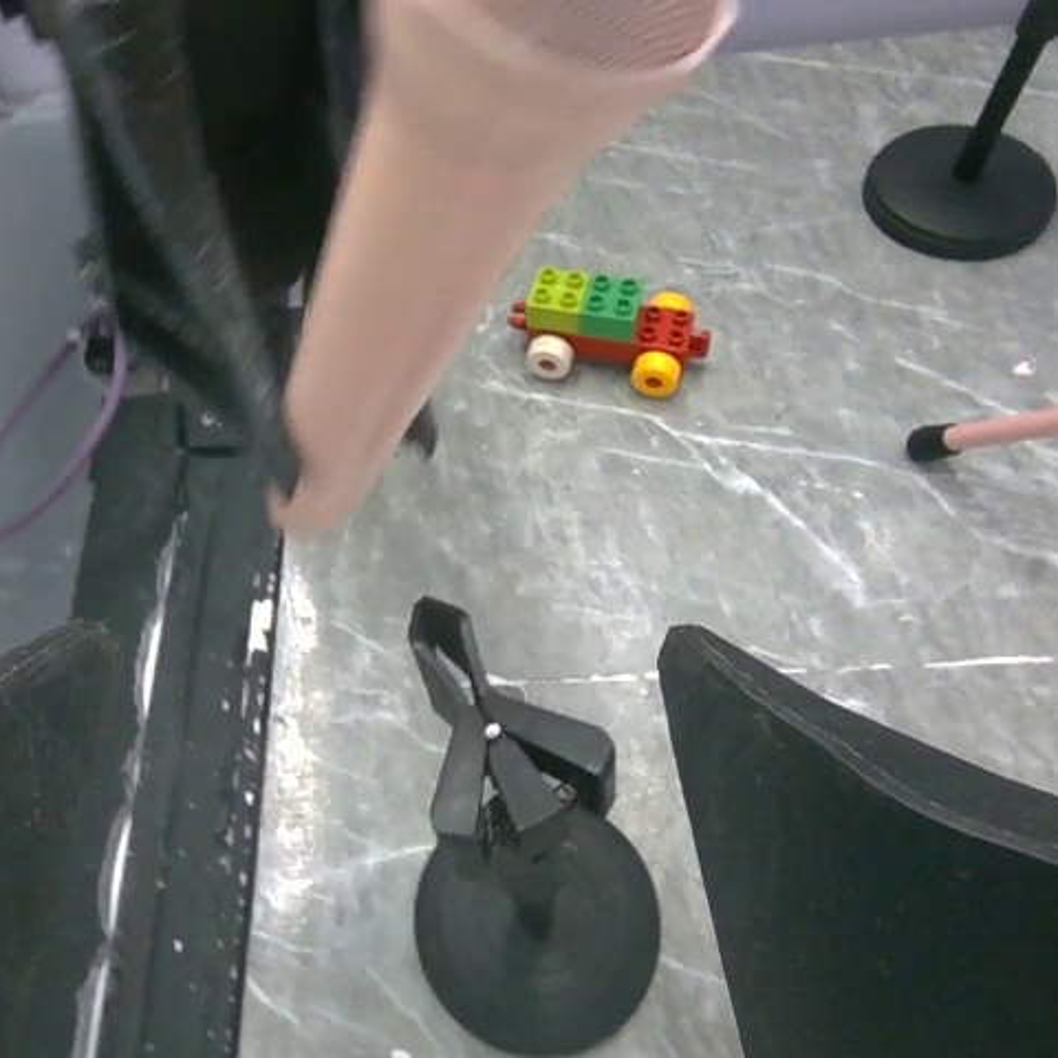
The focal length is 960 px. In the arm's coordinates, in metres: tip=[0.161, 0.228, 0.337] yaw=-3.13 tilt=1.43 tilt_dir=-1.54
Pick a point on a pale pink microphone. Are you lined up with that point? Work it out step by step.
Pale pink microphone: pixel (514, 82)
Where the gripper would land, going straight down: (454, 824)
Offset right in the image ≈ 0.027 m
Offset up in the image ≈ 0.052 m
Image right, in the arm's axes = (cos(yaw), sin(yaw)) = (cos(-3.13), sin(-3.13)) = (-1.000, -0.012)
Image up, in the arm's axes = (-sin(yaw), cos(yaw)) = (0.012, -1.000)
Move = offset right × image right + offset up × image up = 0.027 × (-1.000, -0.012) + 0.052 × (0.012, -1.000) = (-0.026, -0.052) m
New position = tip + move = (0.161, 0.228) + (-0.026, -0.052) = (0.135, 0.176) m
Distance to move = √((-0.026)² + (-0.052)²) = 0.058 m
Lined up (within 0.02 m)? 0.058 ≥ 0.02, so no
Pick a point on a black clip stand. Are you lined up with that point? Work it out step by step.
Black clip stand: pixel (534, 898)
Where the gripper would land, going straight down: (454, 824)
Offset right in the image ≈ 0.014 m
Offset up in the image ≈ 0.016 m, after correcting for the viewing angle (in raw pixels, the point is below the landing spot)
Image right, in the arm's axes = (cos(yaw), sin(yaw)) = (cos(-3.13), sin(-3.13)) = (-1.000, -0.012)
Image up, in the arm's axes = (-sin(yaw), cos(yaw)) = (0.012, -1.000)
Move = offset right × image right + offset up × image up = 0.014 × (-1.000, -0.012) + 0.016 × (0.012, -1.000) = (-0.014, -0.016) m
New position = tip + move = (0.161, 0.228) + (-0.014, -0.016) = (0.147, 0.212) m
Distance to move = √((-0.014)² + (-0.016)²) = 0.021 m
Lined up (within 0.02 m)? 0.021 ≥ 0.02, so no
